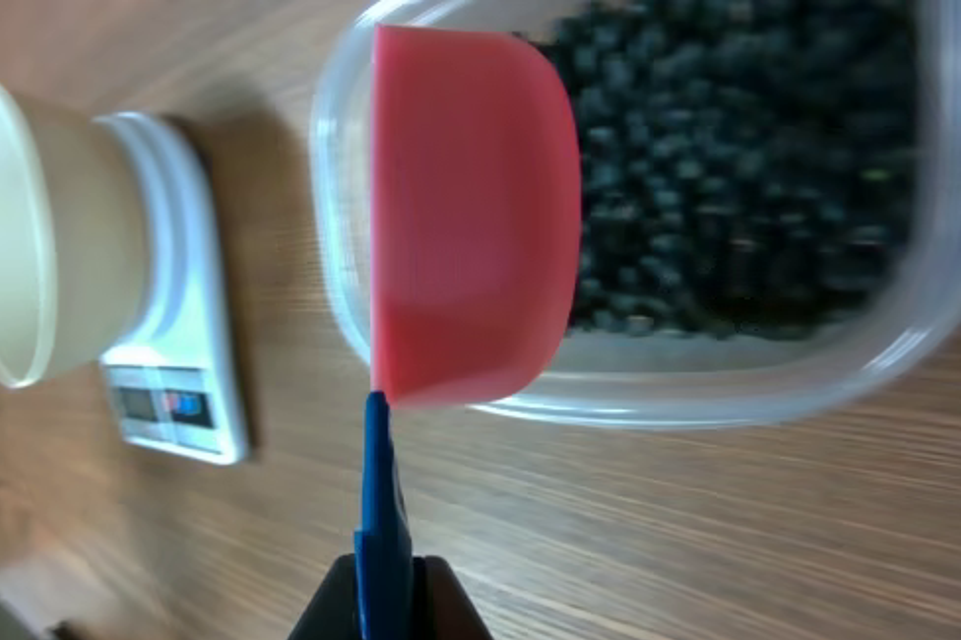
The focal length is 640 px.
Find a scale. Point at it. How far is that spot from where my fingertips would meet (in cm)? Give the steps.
Where the fingertips would meet: pixel (393, 588), depth ≈ 9.5 cm
Scale: pixel (168, 365), depth ≈ 40.5 cm
Ahead = object depth - fingertip depth = 40.5 - 9.5 = 31.0 cm
Right of the fingertips ≈ -14.4 cm
Down from the fingertips ≈ -2.7 cm
Straight-line distance = √(ahead² + right² + down²) = √(31.0² + (-14.4)² + (-2.7)²) = 34.3 cm
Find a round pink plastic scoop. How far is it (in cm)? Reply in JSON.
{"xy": [473, 130], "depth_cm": 11.5}
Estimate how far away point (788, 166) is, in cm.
14.6
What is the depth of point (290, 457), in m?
0.368
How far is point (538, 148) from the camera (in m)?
0.117
